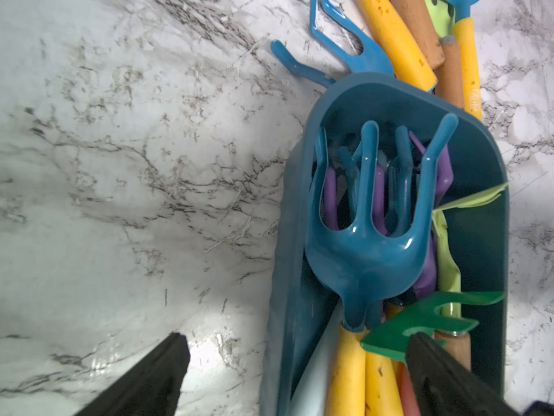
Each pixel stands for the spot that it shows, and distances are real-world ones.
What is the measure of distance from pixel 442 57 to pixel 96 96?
263 millimetres

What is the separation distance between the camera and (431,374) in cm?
6.4

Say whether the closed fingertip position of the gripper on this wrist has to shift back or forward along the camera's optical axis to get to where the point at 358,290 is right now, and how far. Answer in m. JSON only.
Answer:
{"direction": "forward", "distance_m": 0.035}

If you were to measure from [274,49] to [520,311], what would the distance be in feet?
1.246

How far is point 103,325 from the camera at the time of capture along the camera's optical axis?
0.437 ft

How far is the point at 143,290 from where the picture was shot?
5.50 inches

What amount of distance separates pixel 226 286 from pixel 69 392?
9.0 cm

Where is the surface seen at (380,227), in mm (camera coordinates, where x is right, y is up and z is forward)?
(66, -12, 144)

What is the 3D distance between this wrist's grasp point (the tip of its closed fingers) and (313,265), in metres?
0.046

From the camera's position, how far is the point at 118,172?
0.139 metres

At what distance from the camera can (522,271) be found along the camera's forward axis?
26.2 cm

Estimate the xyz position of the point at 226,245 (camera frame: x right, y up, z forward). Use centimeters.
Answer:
(-3.2, -2.3, 15.5)

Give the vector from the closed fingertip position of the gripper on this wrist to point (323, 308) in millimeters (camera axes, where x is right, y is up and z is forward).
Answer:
(28, -18, 76)

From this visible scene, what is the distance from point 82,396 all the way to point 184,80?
0.175 meters

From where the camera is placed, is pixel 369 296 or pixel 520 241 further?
pixel 520 241

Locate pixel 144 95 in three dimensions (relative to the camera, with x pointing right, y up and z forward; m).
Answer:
(-0.078, 0.062, 0.145)

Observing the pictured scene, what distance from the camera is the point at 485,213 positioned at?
0.511 feet

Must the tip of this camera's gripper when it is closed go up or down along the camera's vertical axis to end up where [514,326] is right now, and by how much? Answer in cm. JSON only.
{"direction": "down", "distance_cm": 7.9}

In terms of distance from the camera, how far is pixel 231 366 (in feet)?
0.500

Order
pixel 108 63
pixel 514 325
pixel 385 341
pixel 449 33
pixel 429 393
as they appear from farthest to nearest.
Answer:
pixel 514 325
pixel 449 33
pixel 108 63
pixel 385 341
pixel 429 393

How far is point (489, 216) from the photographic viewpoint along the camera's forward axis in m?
0.154

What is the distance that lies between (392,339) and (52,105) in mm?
209

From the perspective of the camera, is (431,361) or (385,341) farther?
(385,341)

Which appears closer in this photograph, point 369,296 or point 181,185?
point 369,296

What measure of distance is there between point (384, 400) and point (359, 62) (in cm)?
21.8

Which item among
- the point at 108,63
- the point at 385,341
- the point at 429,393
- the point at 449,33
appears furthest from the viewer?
the point at 449,33

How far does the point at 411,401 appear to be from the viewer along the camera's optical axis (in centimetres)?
7.5
